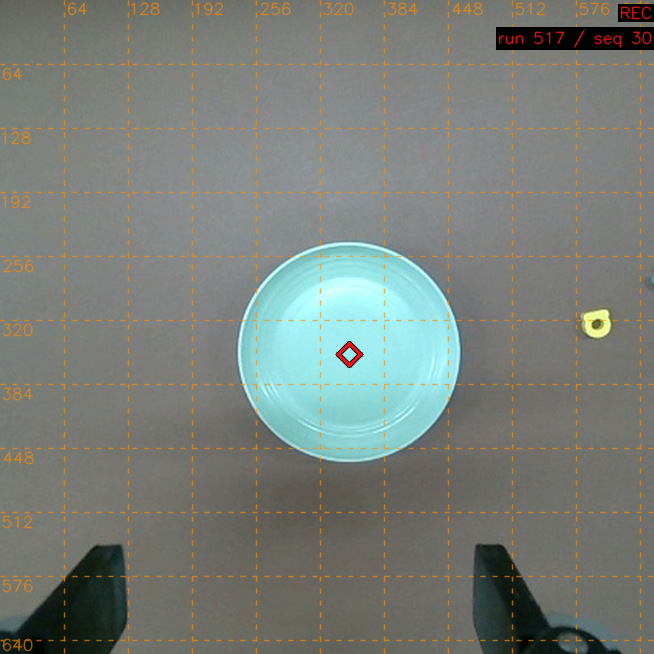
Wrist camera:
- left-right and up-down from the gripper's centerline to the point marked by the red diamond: 2.0 cm to the right, then 1.0 cm up.
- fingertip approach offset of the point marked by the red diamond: 38.4 cm.
